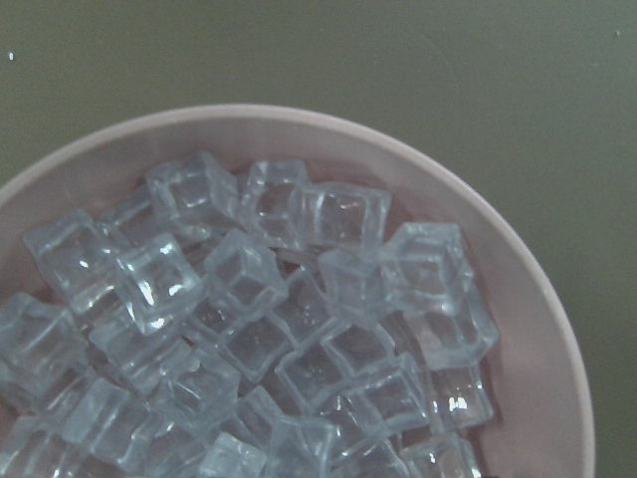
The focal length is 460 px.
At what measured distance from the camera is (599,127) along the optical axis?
236 millimetres

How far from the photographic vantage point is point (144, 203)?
15.2 centimetres

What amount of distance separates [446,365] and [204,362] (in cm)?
8.5

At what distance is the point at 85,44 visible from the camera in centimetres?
21.2

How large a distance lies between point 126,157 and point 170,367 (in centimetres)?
7.3

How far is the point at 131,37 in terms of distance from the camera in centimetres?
21.4

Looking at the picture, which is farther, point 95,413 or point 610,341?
point 610,341

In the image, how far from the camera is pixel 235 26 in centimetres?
21.8

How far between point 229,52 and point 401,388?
0.167m

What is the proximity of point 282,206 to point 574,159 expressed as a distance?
16.7cm

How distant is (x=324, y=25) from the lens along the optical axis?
0.728 feet

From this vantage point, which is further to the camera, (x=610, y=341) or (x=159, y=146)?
(x=610, y=341)

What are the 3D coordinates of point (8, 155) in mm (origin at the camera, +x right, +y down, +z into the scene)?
(-142, -39, 211)

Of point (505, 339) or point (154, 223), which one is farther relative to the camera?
point (505, 339)

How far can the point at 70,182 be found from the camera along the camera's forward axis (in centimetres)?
13.8

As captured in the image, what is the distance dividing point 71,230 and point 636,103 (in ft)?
0.878

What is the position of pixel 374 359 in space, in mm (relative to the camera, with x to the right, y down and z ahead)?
(20, 42, 164)

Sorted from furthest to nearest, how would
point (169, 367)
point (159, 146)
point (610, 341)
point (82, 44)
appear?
point (610, 341) → point (82, 44) → point (169, 367) → point (159, 146)

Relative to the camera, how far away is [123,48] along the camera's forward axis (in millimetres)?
214

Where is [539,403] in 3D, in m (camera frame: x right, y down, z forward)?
(0.089, 0.065, 0.186)

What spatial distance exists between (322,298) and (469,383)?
60 millimetres

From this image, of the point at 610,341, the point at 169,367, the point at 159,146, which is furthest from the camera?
the point at 610,341

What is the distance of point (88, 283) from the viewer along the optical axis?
0.490 ft
